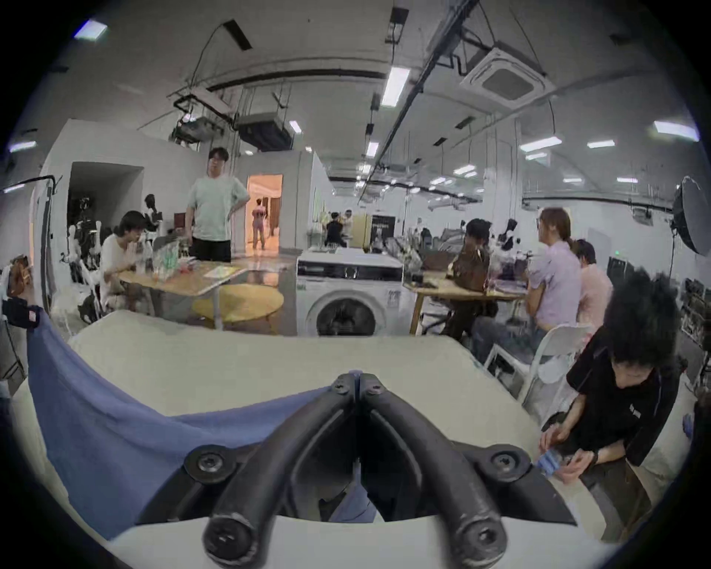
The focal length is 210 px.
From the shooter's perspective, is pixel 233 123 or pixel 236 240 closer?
pixel 233 123

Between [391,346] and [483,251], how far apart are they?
812 millimetres

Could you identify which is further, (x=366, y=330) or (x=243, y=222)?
(x=243, y=222)

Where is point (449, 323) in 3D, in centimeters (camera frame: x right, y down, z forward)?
(84.8, 35.4, 176.2)

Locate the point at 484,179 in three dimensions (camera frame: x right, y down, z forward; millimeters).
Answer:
(4026, -3259, 5229)

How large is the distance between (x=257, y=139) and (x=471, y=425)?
6.127 m

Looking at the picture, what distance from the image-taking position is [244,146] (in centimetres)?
486.5

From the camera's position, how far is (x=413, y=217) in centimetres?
762.4

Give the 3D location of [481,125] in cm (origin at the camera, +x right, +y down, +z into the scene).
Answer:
(412.9, -521.2, 476.0)

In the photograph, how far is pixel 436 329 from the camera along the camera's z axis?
2.030 m

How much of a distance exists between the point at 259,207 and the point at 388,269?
573.6 cm

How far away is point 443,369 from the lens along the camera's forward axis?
71.5cm

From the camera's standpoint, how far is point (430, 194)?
24.247 feet

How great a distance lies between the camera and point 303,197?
18.270 ft

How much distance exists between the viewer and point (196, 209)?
1605 millimetres

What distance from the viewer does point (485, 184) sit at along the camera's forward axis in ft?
17.154

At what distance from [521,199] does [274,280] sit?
703.1 cm

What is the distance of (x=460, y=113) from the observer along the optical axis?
185.07 inches

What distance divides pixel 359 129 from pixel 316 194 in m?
3.004

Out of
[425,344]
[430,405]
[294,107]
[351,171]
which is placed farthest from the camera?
[351,171]

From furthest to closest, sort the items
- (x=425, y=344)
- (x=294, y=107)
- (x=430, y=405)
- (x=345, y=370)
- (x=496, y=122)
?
(x=294, y=107), (x=496, y=122), (x=425, y=344), (x=345, y=370), (x=430, y=405)

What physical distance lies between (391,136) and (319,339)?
6153mm

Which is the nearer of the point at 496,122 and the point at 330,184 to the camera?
the point at 496,122
